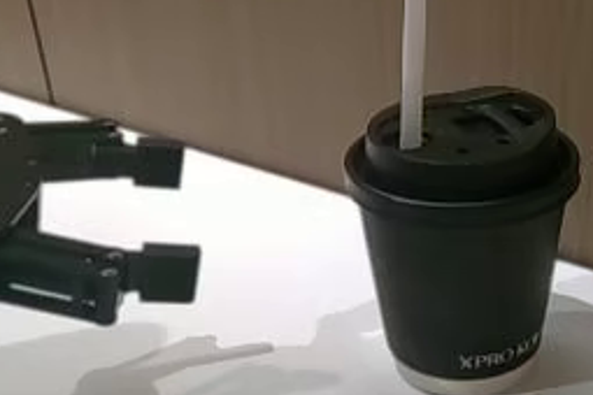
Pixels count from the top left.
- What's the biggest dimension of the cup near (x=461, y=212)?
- 11.9 centimeters
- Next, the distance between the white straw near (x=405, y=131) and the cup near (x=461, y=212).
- 4.0 centimeters
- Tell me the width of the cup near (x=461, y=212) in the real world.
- 7.5 centimeters
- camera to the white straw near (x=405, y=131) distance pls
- 33.7 centimeters
